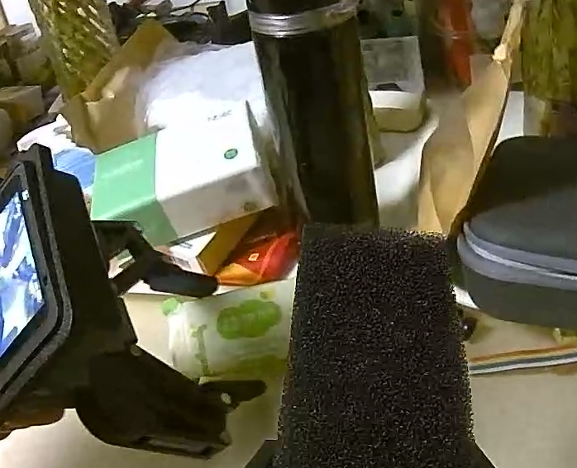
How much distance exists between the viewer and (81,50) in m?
0.590

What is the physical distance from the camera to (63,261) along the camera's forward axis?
0.756 ft

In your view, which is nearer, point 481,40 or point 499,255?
point 499,255

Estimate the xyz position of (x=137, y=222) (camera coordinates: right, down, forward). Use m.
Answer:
(-0.110, -0.010, 0.444)

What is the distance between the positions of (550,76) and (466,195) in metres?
0.187

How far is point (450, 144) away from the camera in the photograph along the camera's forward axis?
41.2cm

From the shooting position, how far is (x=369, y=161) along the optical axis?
1.347ft

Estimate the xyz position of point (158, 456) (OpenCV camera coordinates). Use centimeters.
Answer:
(-8.4, 13.6, 36.4)

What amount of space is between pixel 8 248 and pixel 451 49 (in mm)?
658

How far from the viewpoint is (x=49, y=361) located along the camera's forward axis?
224mm

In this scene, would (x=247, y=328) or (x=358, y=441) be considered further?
(x=247, y=328)

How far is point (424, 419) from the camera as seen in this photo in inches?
4.08

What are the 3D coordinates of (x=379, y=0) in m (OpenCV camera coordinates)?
(0.113, -0.318, 0.790)

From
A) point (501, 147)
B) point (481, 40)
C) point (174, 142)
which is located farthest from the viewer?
point (481, 40)

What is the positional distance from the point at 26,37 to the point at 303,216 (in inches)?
36.45

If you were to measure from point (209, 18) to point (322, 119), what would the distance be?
21.74 inches

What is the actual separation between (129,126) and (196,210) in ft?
0.565

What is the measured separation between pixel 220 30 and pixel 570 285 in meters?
0.629

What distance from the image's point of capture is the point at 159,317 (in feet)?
1.498

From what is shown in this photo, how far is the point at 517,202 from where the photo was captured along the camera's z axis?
357mm

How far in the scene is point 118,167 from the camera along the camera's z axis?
1.545ft

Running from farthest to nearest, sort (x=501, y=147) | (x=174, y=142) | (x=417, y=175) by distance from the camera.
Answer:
(x=417, y=175)
(x=174, y=142)
(x=501, y=147)

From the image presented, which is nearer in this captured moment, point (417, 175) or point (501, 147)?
point (501, 147)
